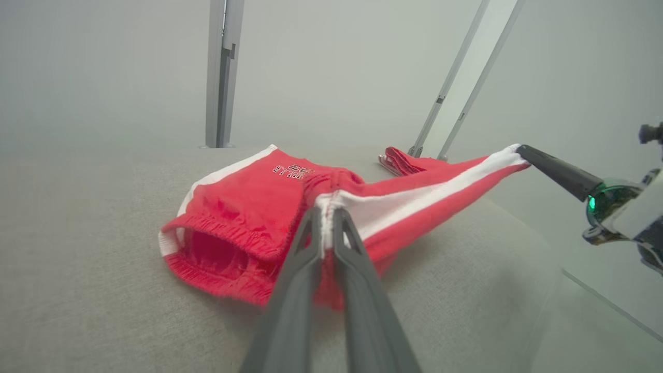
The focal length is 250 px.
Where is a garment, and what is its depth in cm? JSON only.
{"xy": [210, 263], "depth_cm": 19.9}
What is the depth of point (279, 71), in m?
0.710
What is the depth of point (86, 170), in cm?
28.3
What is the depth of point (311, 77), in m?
0.780
